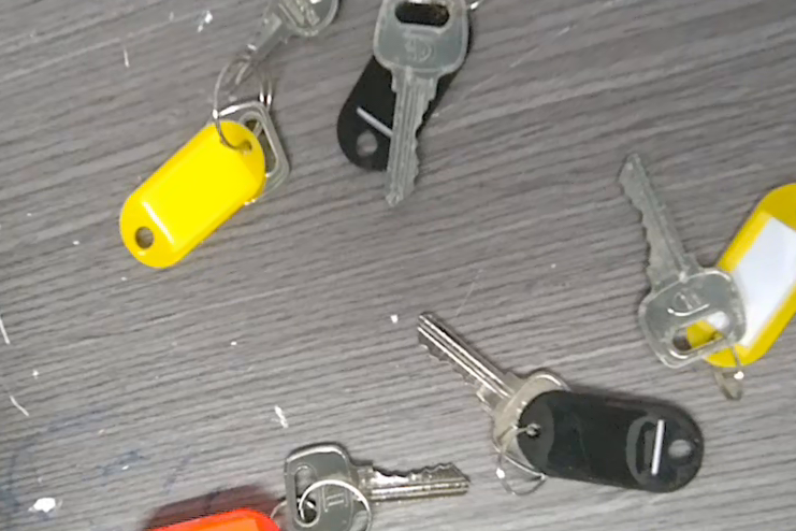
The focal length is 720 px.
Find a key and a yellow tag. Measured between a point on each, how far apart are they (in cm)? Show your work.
Key: at (424, 16), depth: about 19.9 cm
Yellow tag: at (202, 187), depth: about 20.4 cm
Gap in the image plane: about 7.6 cm
Depth gap = 20.4 - 19.9 = 0.5 cm
Total distance = sqrt(gap in the image plane^2 + depth gap^2) = sqrt(7.6^2 + 0.5^2) = 7.6 cm
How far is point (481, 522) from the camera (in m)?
0.207
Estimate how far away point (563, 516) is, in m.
0.204
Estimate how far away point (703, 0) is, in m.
0.188
